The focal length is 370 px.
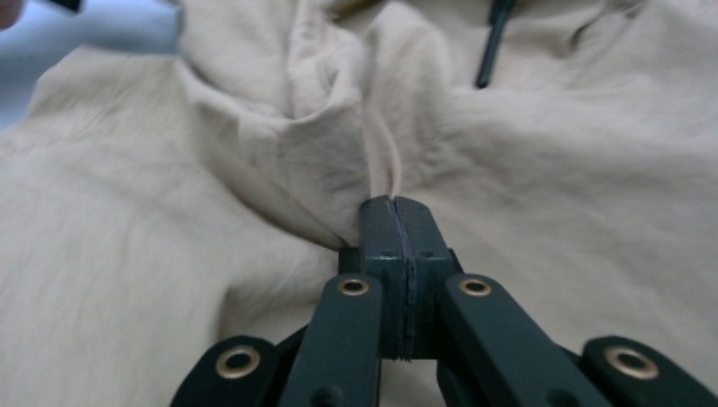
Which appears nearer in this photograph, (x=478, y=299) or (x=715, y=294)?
(x=478, y=299)

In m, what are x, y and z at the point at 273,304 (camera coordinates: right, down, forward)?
(-0.022, 0.027, 0.096)

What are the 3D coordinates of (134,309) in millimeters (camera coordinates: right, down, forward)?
(-58, 28, 95)

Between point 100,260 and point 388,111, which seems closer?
point 100,260

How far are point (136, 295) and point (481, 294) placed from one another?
0.286 ft

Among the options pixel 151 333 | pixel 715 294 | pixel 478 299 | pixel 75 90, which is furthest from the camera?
pixel 75 90

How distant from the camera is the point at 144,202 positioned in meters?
0.122

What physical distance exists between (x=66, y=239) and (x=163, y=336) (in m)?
0.051

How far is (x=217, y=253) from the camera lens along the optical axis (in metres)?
0.103

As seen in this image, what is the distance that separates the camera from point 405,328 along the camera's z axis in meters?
0.077

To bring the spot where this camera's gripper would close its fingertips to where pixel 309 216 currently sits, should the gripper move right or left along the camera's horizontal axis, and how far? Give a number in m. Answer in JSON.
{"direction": "left", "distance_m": 0.024}

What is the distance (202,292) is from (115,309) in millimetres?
23

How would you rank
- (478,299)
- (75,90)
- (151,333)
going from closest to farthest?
(478,299) < (151,333) < (75,90)

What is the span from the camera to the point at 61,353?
3.56 inches

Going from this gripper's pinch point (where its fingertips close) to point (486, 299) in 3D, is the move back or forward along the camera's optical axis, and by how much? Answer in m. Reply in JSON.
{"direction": "back", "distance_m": 0.047}

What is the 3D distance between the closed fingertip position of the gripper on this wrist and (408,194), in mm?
17

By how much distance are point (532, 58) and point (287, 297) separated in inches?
6.30

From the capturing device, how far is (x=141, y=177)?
0.434 ft

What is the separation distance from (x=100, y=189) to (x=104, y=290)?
0.047 m

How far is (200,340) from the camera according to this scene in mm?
90

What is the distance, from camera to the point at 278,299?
9.7cm

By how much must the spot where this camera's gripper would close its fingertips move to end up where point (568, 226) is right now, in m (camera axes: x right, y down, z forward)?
(0.056, 0.001, 0.002)

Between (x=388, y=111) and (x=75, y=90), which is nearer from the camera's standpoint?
(x=388, y=111)

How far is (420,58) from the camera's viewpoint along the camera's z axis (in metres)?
0.135

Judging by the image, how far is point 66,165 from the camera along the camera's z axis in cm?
13.9

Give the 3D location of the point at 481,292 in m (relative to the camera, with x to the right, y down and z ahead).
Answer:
(0.023, 0.016, 0.068)
